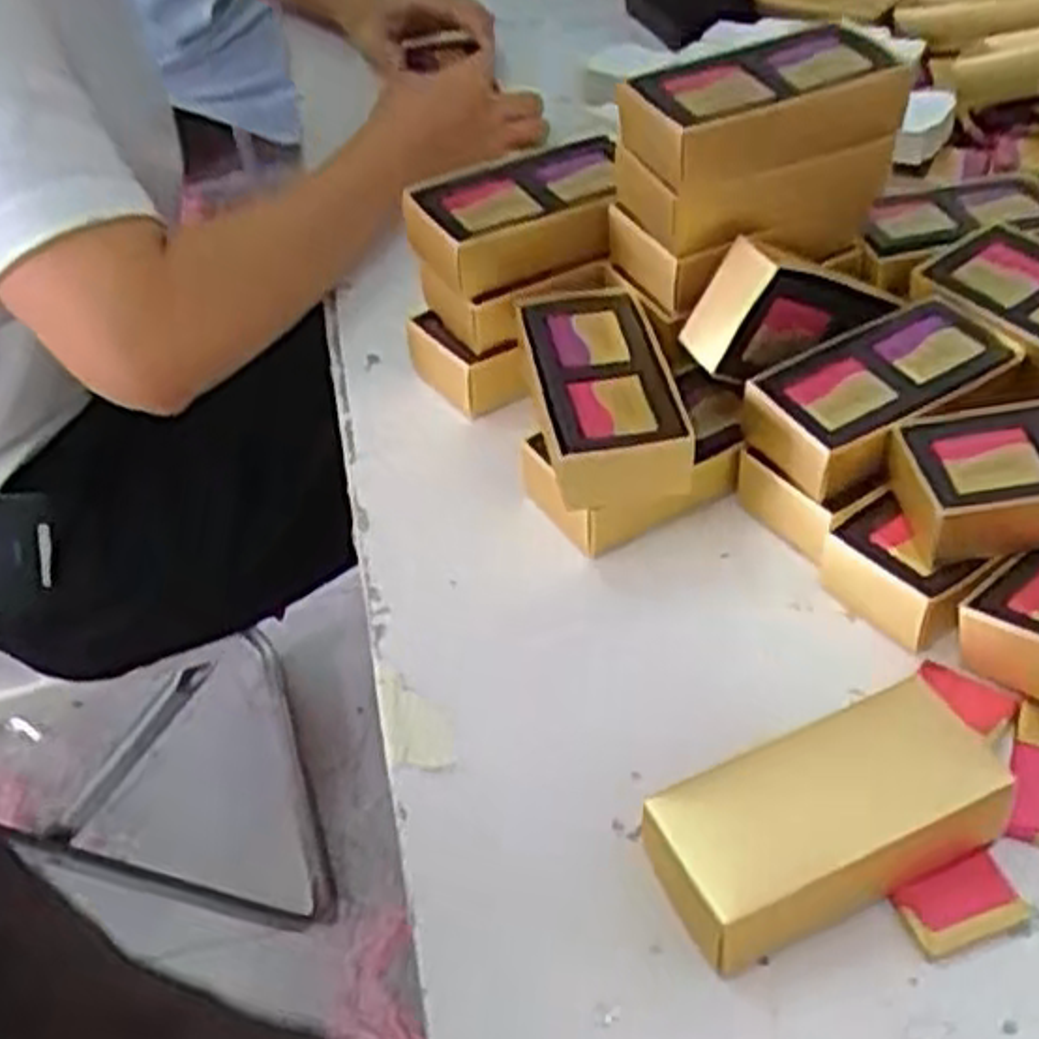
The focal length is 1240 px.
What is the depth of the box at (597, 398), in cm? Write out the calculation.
Edges: (583, 292), (636, 501)
Real size ≈ 9.3 cm
Size in pixels = √((636 - 583)² + (501 - 292)²) = 216 px
Distance = focal length × real size / size in pixels = 1240 × 9.3 / 216 = 53.4 cm
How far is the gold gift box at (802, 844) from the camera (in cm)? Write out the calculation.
Edges: (673, 910), (992, 743)
Real size ≈ 12.1 cm
Size in pixels = √((992 - 673)² + (910 - 743)²) = 360 px
Distance = focal length × real size / size in pixels = 1240 × 12.1 / 360 = 41.7 cm
